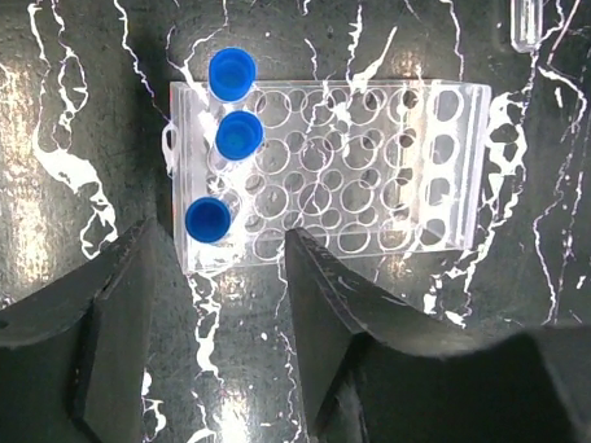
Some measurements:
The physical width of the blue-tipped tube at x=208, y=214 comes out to 1.3 centimetres.
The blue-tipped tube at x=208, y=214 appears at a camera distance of 14.7 centimetres.
